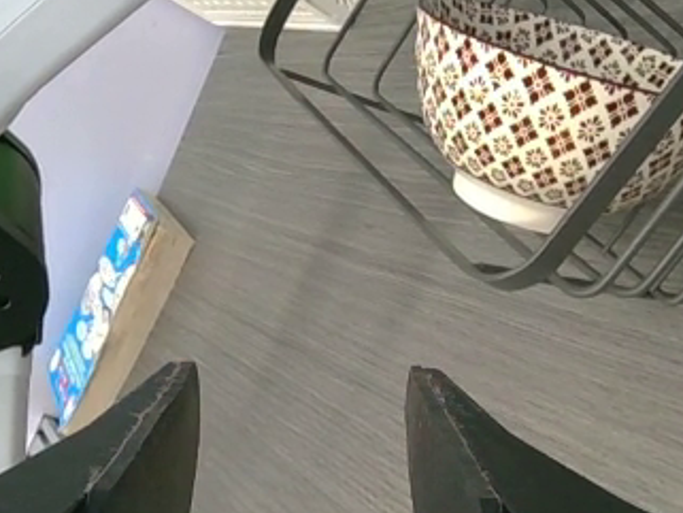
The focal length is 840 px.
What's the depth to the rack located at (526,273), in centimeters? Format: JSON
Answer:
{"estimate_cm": 22.9}
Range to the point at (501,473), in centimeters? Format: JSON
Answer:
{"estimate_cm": 9.3}
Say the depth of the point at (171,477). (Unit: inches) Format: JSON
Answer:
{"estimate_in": 4.6}
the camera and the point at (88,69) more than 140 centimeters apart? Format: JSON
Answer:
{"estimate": false}
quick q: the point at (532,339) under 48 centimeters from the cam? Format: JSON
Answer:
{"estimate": true}
